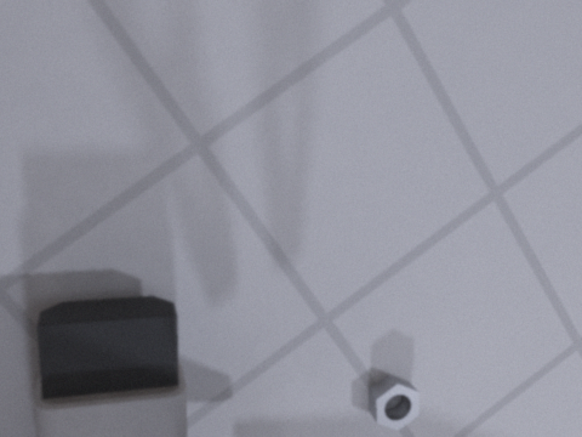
Input: What depth would a depth sensor at the camera report for the plug at x=110, y=369?
Output: Depth: 0.122 m.
Input: Give the depth of the point at x=78, y=10 relative to the camera.
Output: It's about 0.119 m away.
Input: please estimate depth for the point at x=311, y=381
Output: Close to 0.148 m.
Input: What is the Euclidean distance between the plug at x=110, y=369 and the nut at x=398, y=412?
Output: I'd say 0.064 m.
Input: Taking depth into account, what's the distance between the point at x=311, y=381 and the point at x=392, y=340?
Output: Somewhere around 0.020 m.
